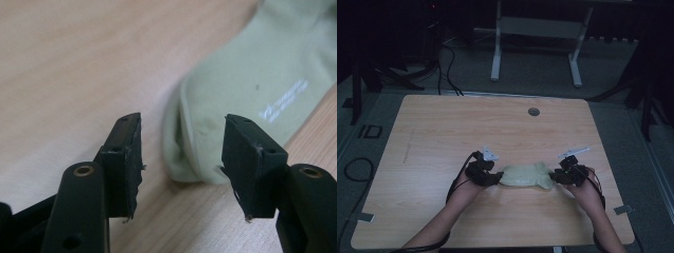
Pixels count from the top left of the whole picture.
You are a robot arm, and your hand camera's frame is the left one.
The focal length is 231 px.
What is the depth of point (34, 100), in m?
0.157
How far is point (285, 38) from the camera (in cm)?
18.7
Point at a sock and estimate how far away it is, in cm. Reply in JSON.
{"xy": [265, 66], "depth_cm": 17.6}
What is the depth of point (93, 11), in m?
0.196
